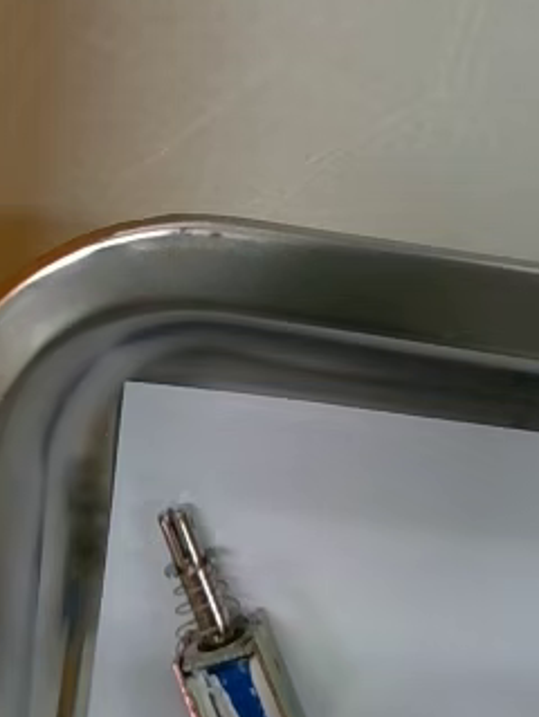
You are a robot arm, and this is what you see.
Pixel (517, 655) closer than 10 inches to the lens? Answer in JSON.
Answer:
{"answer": true}
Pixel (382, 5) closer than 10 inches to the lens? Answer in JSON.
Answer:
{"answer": true}
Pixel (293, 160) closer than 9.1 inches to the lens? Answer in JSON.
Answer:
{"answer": true}
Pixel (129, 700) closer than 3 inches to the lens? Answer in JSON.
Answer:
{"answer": false}
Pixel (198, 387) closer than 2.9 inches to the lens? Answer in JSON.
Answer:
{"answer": false}
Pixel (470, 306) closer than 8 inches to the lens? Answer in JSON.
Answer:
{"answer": true}
